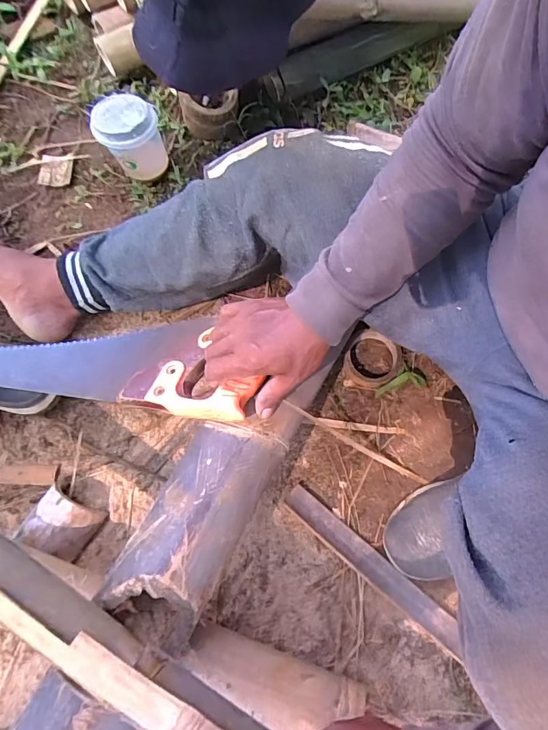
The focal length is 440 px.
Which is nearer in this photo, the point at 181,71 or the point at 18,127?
the point at 181,71

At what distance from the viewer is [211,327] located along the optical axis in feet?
1.697

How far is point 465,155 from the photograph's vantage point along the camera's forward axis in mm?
316

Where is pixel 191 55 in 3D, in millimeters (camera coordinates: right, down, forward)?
(-85, -348, 501)

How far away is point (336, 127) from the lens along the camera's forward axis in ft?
2.397

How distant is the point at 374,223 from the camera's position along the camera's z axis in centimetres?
37.5

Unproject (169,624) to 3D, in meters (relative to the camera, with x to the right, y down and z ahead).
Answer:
(-0.096, 0.260, 0.481)

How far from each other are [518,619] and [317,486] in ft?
1.375

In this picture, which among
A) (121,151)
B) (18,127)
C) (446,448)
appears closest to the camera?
(446,448)

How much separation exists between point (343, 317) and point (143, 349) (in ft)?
0.796

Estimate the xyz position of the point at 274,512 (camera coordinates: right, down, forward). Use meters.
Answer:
(0.010, 0.197, 0.606)

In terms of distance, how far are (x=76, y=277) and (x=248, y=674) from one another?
20.48 inches

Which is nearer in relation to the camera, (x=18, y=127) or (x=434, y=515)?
(x=434, y=515)

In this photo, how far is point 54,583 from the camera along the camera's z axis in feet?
1.411

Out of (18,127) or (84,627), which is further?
(18,127)

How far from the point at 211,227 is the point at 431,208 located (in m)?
0.271

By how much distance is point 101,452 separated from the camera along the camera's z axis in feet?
2.145

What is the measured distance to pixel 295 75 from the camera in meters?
0.695

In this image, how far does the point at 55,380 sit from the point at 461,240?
1.527 feet

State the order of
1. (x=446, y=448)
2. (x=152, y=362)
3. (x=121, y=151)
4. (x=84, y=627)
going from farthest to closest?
(x=121, y=151), (x=446, y=448), (x=152, y=362), (x=84, y=627)

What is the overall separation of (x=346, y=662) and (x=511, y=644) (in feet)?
1.349

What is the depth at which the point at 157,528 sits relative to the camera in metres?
0.453

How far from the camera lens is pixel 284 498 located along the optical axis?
0.608 m
